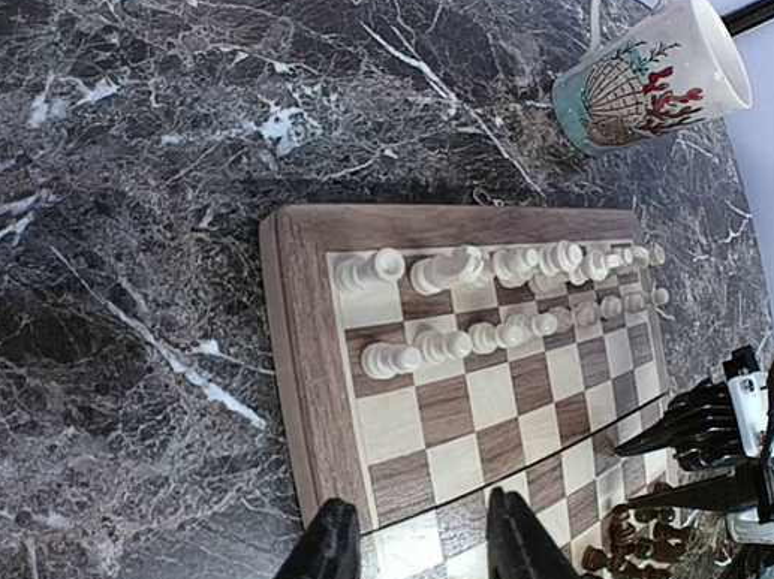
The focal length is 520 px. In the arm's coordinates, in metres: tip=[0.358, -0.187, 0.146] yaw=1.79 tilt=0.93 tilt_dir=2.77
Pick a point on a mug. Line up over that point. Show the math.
Mug: pixel (672, 74)
Where the gripper would land: (233, 453)
Gap right in the picture ≈ 0.225 m
Gap up in the picture ≈ 0.218 m
Picture right, in the arm's axes = (cos(yaw), sin(yaw)) = (cos(1.79), sin(1.79)) = (-0.217, 0.976)
Picture up, in the arm's axes = (-sin(yaw), cos(yaw)) = (-0.976, -0.217)
Move = gap right * picture right + gap up * picture up = 0.225 * (-0.217, 0.976) + 0.218 * (-0.976, -0.217) = (-0.262, 0.172) m
New position = tip + move = (0.358, -0.187) + (-0.262, 0.172) = (0.096, -0.015) m
Distance to move = sqrt((-0.262)^2 + 0.172^2) = 0.313 m
Lined up before moving (within 0.02 m)? 0.313 >= 0.02, so no
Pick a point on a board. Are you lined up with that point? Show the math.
Board: pixel (403, 445)
Where the gripper would land: (233, 453)
Gap right in the picture ≈ 0.068 m
Gap up in the picture ≈ 0.004 m
Picture right, in the arm's axes = (cos(yaw), sin(yaw)) = (cos(1.79), sin(1.79)) = (-0.217, 0.976)
Picture up, in the arm's axes = (-sin(yaw), cos(yaw)) = (-0.976, -0.217)
Move = gap right * picture right + gap up * picture up = 0.068 * (-0.217, 0.976) + 0.004 * (-0.976, -0.217) = (-0.019, 0.066) m
New position = tip + move = (0.358, -0.187) + (-0.019, 0.066) = (0.339, -0.121) m
Distance to move = sqrt((-0.019)^2 + 0.066^2) = 0.069 m
Lined up (within 0.02 m)? 0.069 >= 0.02, so no
